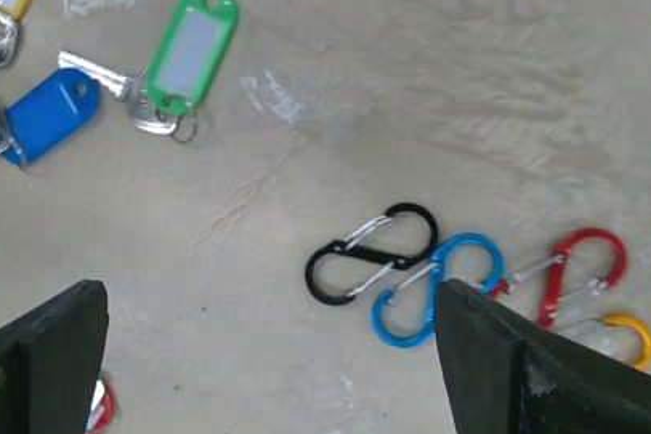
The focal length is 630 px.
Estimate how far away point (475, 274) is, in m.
0.22
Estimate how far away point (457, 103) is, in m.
0.21
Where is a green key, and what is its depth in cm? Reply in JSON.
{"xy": [204, 21], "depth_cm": 22.4}
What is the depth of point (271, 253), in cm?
23.4
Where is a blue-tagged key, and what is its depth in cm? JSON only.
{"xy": [61, 104], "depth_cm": 23.6}
